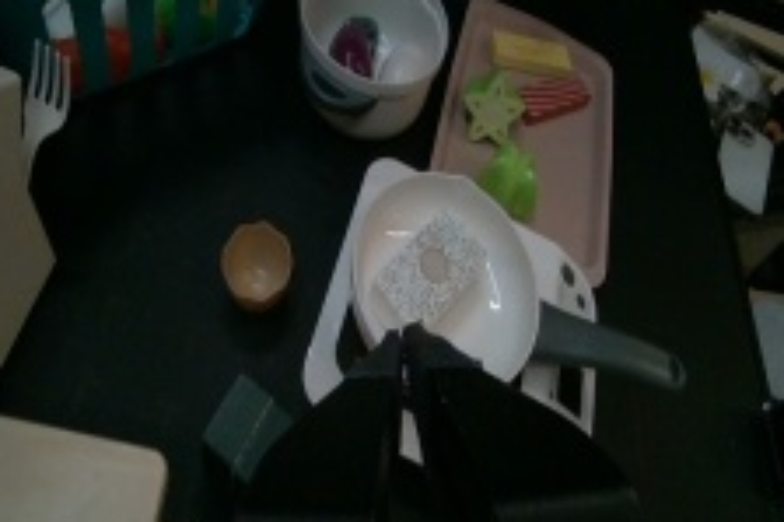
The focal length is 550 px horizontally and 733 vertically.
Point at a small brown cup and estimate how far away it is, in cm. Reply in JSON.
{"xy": [257, 264], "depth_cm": 36.1}
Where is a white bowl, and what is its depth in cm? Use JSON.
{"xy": [372, 19], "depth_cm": 47.8}
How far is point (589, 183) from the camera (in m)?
0.47
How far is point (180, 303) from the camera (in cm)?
35.8
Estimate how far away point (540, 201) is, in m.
0.45
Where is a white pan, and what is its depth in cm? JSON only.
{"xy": [523, 341], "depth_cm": 32.0}
